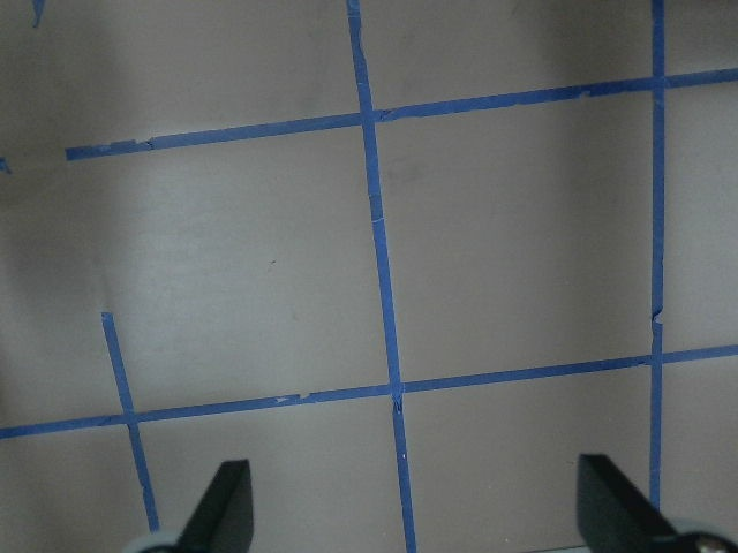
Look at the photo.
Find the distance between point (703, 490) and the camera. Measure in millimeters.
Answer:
Approx. 519 mm.
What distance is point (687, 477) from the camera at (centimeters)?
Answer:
Approx. 51.6 cm.
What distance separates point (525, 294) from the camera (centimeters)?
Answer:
Approx. 47.2 cm.
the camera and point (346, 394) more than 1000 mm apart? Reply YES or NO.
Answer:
NO.
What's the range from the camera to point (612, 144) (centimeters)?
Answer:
Approx. 44.3 cm.
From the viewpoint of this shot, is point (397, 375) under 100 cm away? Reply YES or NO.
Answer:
YES.
